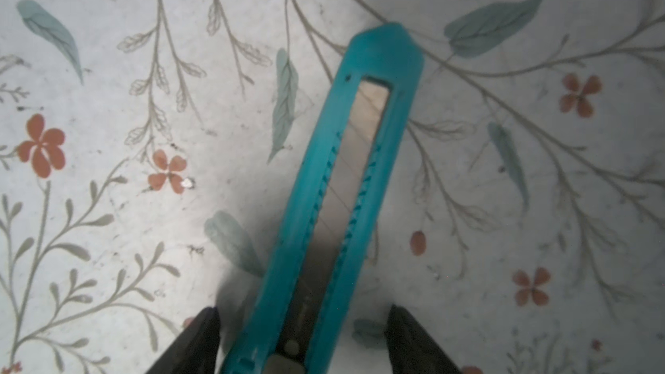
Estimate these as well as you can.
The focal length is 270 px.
How far forward, along the gripper's axis, is the teal snap-off knife at (357, 169) from the tips of the jaws, in cm? Round it.
2 centimetres

To point my fingers straight at the teal snap-off knife at (357, 169), up or down in my image?
A) down
B) up
B) up

For the next grasp on the teal snap-off knife at (357, 169), shift left or shift right?
A) right
B) left
A) right

